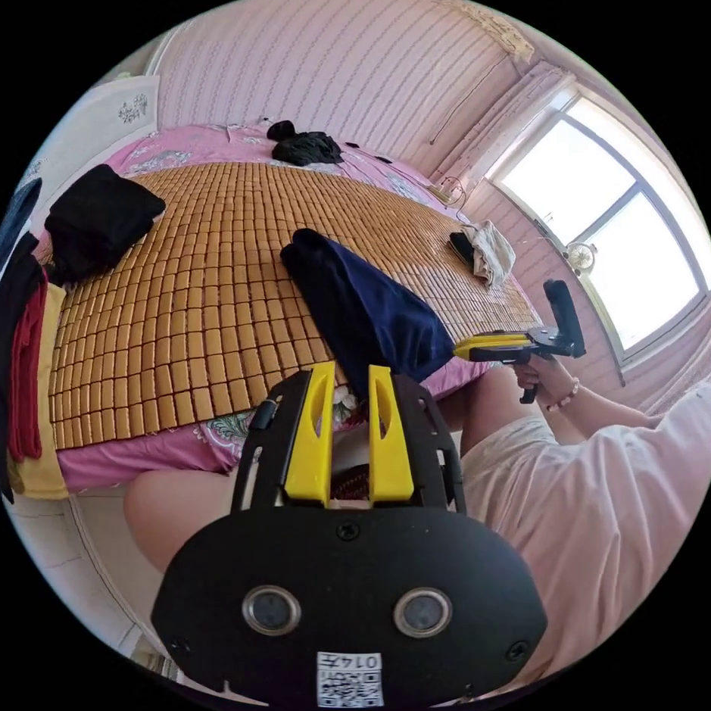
From the lens, pixel column 191, row 463 is about 19 centimeters away.
Relative to the camera, pixel column 419, row 208 is deeper than pixel column 216, row 311 by 59 centimeters.
The 3D distance between pixel column 216, row 311 and pixel column 191, row 463 comes to 20 centimeters.
From the viewpoint of this photo, pixel column 466, row 220 is 118 centimeters away.
The picture puts pixel column 280, row 369 at a depth of 27 centimeters.
The camera sees pixel column 478, row 257 at a depth of 66 centimeters.
The z-distance from the camera to pixel column 198, row 217 is 31 centimeters.
The distance of pixel column 419, row 208 from pixel column 478, row 257 is about 41 centimeters.
